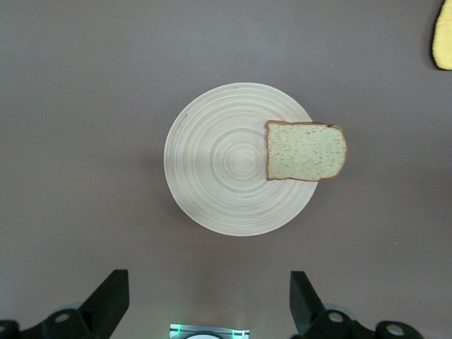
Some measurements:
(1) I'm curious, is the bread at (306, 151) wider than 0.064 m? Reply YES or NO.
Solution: YES.
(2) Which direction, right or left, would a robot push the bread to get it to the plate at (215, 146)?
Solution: left
